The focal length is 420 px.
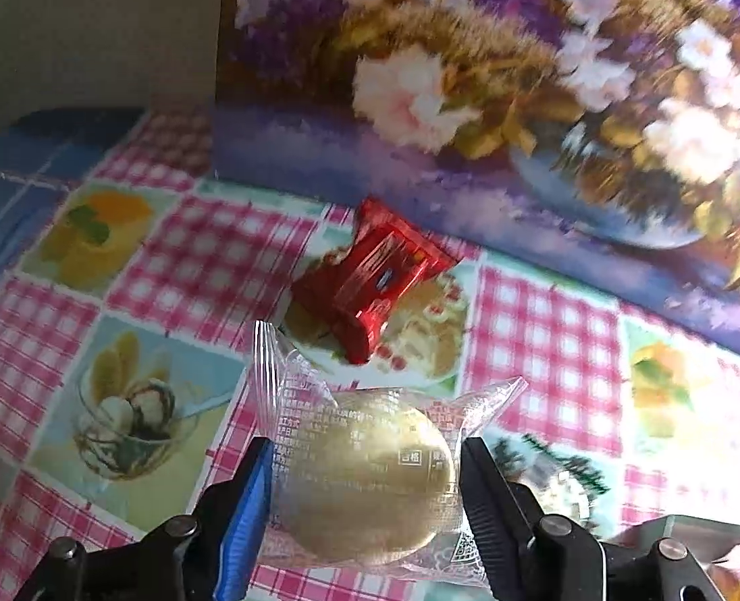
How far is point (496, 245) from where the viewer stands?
0.309 meters

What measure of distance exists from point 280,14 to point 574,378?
326 millimetres

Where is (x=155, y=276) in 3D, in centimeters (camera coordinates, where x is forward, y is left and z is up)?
(27.0, 15.3, 2.0)

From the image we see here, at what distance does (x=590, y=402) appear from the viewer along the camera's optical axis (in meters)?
0.245

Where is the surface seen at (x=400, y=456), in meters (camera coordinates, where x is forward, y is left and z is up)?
(0.119, -0.009, -0.047)

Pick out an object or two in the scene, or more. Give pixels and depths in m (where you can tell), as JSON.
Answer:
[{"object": "red foil snack packet", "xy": [373, 290], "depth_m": 0.229}, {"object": "clear-wrapped round pale bun", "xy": [369, 485]}]

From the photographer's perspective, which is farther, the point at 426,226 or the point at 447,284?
the point at 426,226

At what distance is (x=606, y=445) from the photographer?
0.228m

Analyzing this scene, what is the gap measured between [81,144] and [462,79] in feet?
1.355

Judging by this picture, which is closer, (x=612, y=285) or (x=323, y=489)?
(x=323, y=489)

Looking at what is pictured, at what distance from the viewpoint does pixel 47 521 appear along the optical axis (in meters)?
0.162

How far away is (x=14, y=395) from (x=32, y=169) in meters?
0.299

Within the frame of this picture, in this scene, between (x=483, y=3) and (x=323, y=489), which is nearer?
(x=323, y=489)

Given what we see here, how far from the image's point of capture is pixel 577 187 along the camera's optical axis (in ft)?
0.865

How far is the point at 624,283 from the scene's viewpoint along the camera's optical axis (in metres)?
0.293

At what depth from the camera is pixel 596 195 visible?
262mm

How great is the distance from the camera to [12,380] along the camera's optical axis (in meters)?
0.208

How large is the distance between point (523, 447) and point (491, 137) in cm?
20.3
